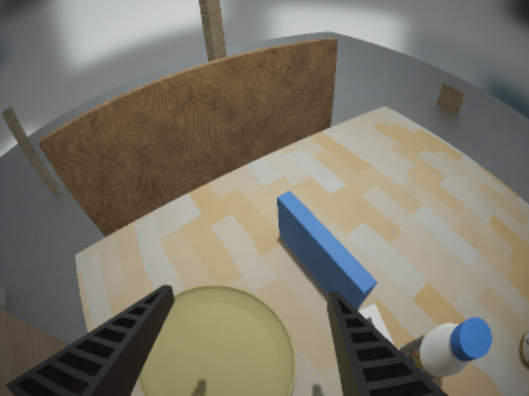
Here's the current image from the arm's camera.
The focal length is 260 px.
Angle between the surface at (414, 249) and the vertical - 90 degrees
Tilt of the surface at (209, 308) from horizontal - 2 degrees
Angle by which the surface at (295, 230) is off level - 89 degrees
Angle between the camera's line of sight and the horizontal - 47 degrees
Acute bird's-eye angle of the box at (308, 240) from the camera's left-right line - 59 degrees
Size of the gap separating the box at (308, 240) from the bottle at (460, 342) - 6.5 cm
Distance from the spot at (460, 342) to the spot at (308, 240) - 16.7 cm
